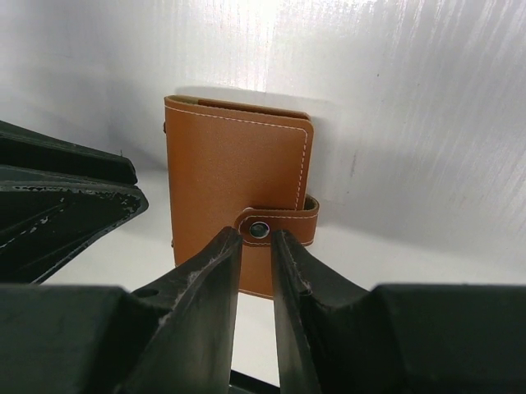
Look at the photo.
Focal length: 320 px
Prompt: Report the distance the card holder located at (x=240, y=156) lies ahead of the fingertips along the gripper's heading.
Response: 27 mm

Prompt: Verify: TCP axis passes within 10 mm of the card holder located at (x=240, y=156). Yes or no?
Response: No

